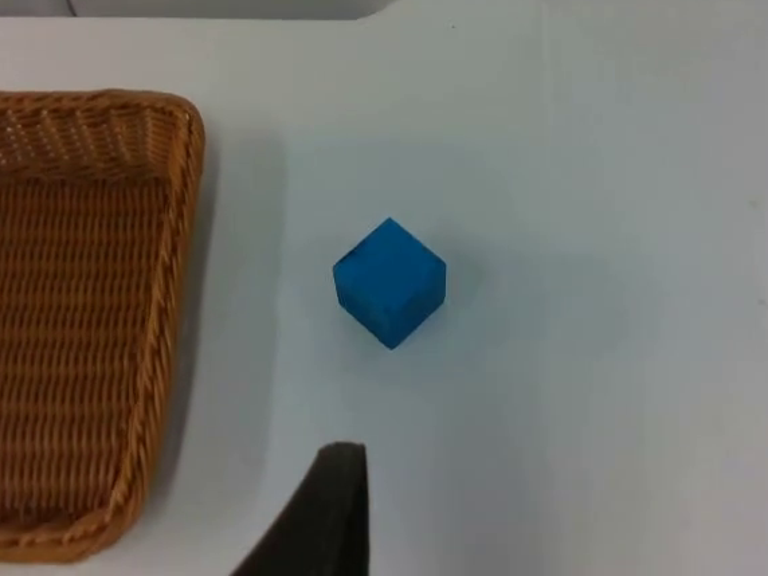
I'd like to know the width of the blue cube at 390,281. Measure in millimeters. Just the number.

66

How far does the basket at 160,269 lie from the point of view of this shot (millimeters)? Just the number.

476

